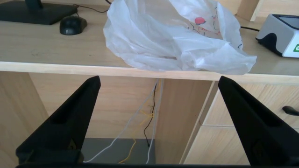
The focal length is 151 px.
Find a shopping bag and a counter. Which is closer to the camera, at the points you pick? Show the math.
Shopping bag: pixel (163, 32), depth ~ 19.0 cm
Counter: pixel (47, 55), depth ~ 27.8 cm
Compare the depths: 19.0 < 27.8
Closer: shopping bag
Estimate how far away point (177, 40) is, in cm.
17.5
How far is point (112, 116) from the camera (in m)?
1.013
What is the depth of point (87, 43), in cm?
33.0
